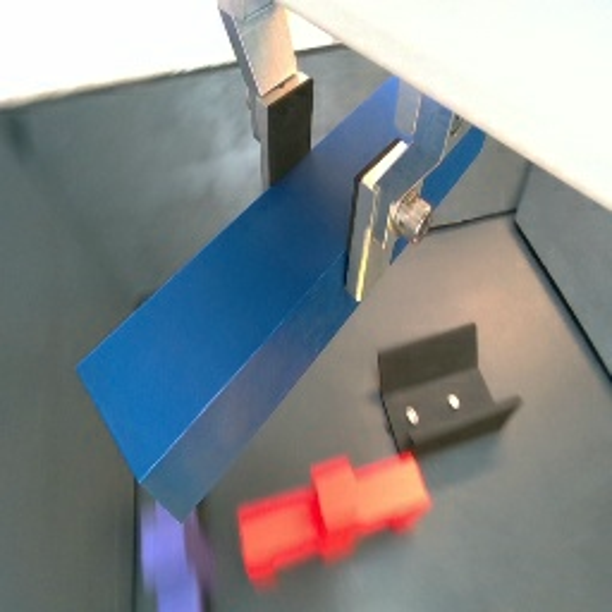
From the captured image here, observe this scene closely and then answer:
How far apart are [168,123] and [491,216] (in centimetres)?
46.9

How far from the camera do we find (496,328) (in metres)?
0.469

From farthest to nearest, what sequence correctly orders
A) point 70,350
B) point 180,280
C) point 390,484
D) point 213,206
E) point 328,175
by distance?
point 213,206
point 70,350
point 390,484
point 328,175
point 180,280

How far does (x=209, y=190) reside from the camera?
19.13 inches

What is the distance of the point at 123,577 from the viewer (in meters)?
0.335

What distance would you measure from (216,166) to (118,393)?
1.307 ft

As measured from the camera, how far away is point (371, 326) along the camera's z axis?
0.473m

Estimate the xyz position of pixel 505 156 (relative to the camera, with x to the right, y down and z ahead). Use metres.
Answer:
(0.310, -0.171, 0.557)

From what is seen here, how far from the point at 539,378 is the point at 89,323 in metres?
0.519

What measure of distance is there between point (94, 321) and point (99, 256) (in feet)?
0.256

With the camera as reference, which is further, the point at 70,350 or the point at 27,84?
the point at 27,84

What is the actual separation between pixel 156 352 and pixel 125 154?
1.333 ft

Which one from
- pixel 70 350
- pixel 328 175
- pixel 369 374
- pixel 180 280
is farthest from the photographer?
pixel 369 374

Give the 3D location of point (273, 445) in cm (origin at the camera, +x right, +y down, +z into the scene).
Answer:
(-2.7, 11.1, 40.3)

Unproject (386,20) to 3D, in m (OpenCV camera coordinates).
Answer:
(0.016, -0.041, 0.070)

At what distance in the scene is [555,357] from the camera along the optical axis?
17.71 inches

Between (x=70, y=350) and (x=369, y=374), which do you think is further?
(x=369, y=374)

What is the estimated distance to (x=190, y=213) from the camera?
1.591ft

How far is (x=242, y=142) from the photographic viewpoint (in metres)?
0.486

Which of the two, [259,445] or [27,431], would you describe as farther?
[259,445]

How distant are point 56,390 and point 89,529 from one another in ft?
0.339

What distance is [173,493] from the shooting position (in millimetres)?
127

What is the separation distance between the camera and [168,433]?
0.116 m
